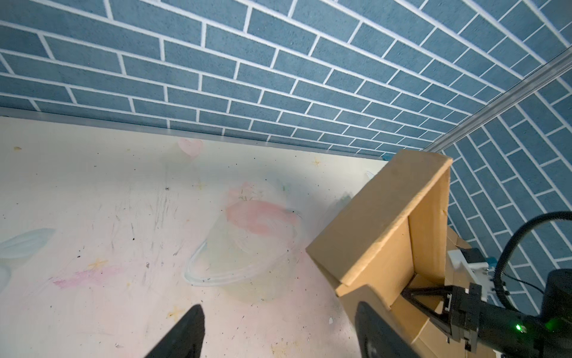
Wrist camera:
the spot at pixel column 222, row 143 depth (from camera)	49.0 cm
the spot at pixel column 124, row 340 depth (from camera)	28.2 cm
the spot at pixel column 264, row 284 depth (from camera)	38.7 cm
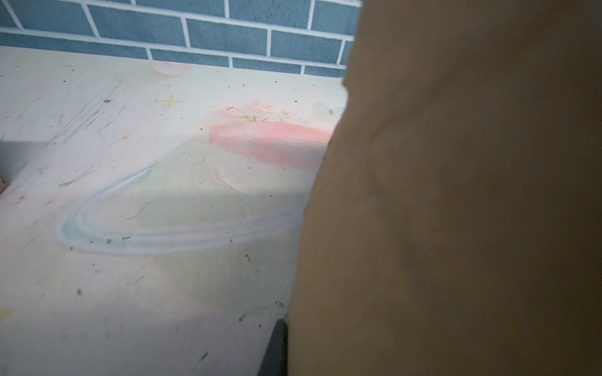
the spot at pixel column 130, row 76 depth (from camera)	27.2 cm
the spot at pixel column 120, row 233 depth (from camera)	13.7 cm
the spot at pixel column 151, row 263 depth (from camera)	12.8 cm
